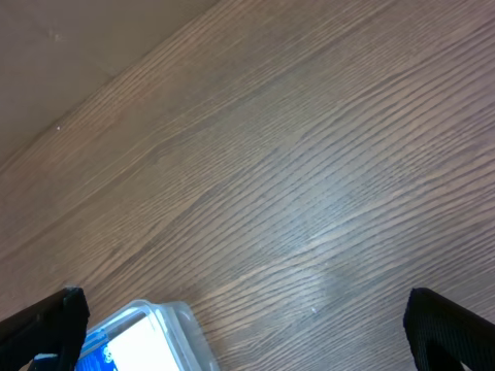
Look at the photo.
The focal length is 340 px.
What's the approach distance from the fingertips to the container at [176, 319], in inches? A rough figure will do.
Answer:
9 inches
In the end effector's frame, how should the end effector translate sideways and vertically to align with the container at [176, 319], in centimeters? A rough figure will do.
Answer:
8 centimeters to the left; 24 centimeters down
